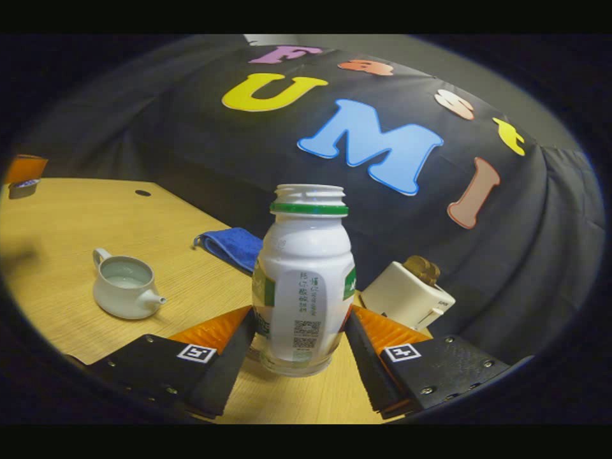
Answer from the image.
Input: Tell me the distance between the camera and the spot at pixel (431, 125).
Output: About 48 cm.
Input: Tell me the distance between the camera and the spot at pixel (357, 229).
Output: About 57 cm.
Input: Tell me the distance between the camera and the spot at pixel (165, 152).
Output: About 59 cm.
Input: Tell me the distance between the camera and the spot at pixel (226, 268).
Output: About 35 cm.
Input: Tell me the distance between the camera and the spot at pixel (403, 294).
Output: About 40 cm.
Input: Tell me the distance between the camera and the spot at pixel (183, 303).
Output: About 21 cm.
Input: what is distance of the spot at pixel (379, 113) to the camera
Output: About 50 cm.
